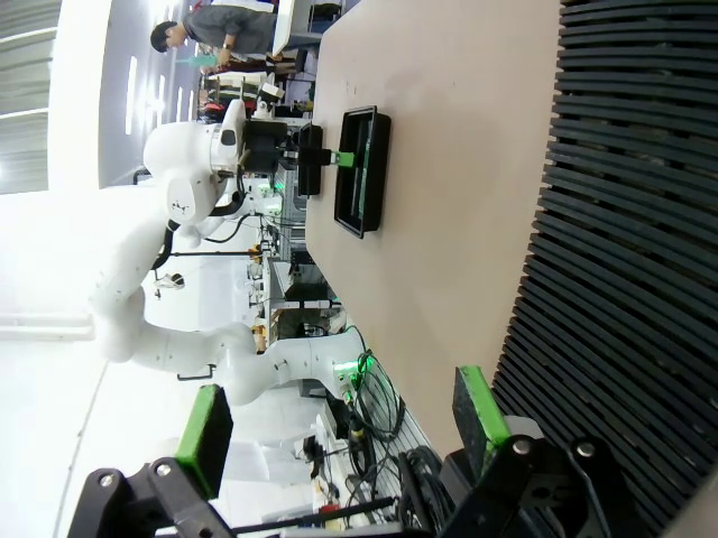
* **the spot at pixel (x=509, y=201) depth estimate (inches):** 12.4
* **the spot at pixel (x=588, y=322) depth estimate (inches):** 8.4
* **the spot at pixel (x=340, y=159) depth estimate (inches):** 25.5
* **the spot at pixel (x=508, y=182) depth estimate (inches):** 12.3
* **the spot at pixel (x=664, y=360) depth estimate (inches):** 6.4
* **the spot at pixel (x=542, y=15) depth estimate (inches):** 9.7
